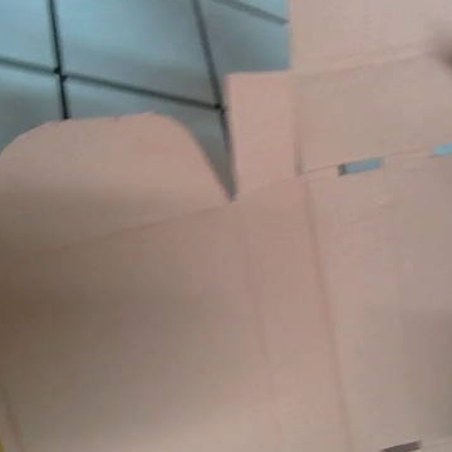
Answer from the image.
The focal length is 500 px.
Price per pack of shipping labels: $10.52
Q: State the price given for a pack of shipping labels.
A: A pack of shipping labels costs $10.52.
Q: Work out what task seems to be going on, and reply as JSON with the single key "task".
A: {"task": "folding or unfolding a cardboard box"}
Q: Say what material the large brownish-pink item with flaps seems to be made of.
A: It seems to be made of cardboard.
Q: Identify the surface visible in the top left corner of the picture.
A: It is a pale grey-blue tiled surface with dark lines between the tiles.
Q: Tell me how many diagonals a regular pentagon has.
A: A regular pentagon has five diagonals.
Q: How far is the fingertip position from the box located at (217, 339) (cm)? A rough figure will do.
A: About 11 cm
